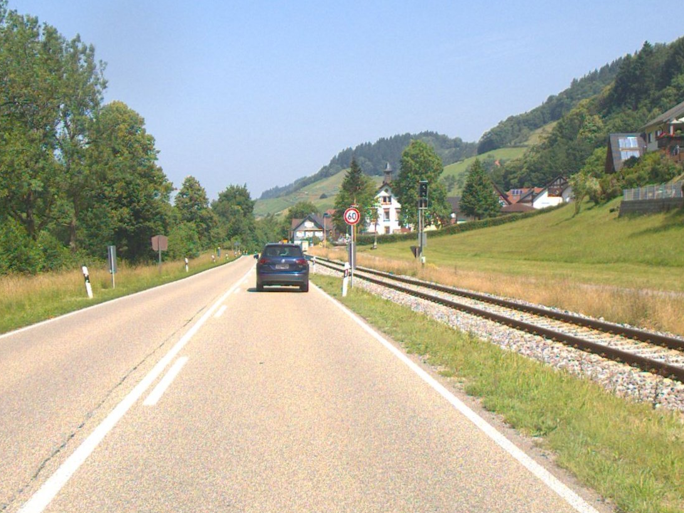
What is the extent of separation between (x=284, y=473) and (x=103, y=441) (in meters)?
1.79

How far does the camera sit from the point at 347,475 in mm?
7025

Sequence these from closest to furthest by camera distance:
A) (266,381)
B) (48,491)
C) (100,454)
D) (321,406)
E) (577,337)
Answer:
(48,491) < (100,454) < (321,406) < (266,381) < (577,337)

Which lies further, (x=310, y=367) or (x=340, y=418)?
(x=310, y=367)

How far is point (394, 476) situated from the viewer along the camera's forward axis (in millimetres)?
7062

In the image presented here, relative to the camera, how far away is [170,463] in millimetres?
7257

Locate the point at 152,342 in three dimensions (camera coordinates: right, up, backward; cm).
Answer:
(-318, -137, -1683)

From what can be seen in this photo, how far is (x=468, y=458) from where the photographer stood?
25.3 ft

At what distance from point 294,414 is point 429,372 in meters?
3.83

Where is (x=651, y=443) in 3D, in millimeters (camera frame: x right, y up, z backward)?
(2440, -1404, -8105)

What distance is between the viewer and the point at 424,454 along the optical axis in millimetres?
7832

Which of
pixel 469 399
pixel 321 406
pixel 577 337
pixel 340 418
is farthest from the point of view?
pixel 577 337

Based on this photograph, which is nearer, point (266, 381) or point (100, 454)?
point (100, 454)

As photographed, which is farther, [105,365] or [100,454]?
[105,365]

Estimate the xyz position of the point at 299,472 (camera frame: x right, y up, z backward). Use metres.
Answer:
(-0.29, -1.42, -7.01)

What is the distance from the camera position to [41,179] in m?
77.1

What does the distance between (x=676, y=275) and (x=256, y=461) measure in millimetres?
40445

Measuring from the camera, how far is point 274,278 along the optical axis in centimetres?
3346

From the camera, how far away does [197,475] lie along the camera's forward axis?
6919 millimetres

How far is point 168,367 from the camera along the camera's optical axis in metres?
13.2

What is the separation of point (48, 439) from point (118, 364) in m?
5.71

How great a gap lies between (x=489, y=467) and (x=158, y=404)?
12.7ft

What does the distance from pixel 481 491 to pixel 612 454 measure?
1802 mm
